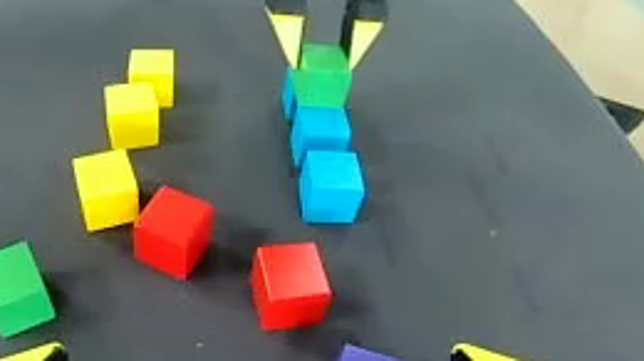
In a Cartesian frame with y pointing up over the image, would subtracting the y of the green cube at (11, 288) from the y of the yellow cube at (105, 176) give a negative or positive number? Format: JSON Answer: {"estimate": "positive"}
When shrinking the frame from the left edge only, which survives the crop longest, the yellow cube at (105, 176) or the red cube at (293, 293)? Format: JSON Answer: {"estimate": "the red cube"}
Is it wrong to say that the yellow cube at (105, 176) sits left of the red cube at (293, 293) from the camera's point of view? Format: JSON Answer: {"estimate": "no"}
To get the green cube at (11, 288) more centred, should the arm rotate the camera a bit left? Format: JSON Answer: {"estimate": "yes"}
